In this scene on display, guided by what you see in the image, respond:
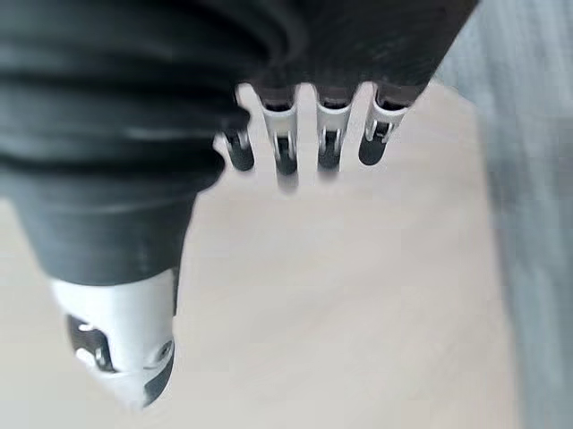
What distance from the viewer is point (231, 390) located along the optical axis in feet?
1.047

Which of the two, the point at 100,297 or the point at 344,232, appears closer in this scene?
the point at 100,297

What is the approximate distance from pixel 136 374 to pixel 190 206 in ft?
0.158

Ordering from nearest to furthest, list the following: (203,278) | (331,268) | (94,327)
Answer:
(94,327)
(203,278)
(331,268)

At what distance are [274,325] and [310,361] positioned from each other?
7.5 cm

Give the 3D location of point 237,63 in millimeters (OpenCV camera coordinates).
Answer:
(-6, -26, 45)

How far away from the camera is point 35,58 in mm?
33

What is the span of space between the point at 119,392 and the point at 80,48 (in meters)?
0.082

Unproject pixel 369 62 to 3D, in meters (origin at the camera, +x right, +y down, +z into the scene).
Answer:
(0.022, -0.038, 0.065)

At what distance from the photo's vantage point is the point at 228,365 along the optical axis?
320 millimetres

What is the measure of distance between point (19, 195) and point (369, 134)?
16.7 centimetres

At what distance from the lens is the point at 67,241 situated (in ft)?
0.157

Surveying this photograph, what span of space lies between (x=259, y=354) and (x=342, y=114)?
11.37 inches

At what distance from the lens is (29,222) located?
4.7 cm

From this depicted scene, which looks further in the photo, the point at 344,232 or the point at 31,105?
the point at 344,232

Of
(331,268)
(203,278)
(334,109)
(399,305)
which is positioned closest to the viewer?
(334,109)

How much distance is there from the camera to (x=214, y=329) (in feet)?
1.041

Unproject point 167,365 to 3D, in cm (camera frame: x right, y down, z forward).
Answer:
(-3.1, 4.2, 8.5)

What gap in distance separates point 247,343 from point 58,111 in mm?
333

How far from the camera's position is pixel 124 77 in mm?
37

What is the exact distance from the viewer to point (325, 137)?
0.169 metres

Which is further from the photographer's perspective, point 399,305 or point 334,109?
point 399,305

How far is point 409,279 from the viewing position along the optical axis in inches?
19.57
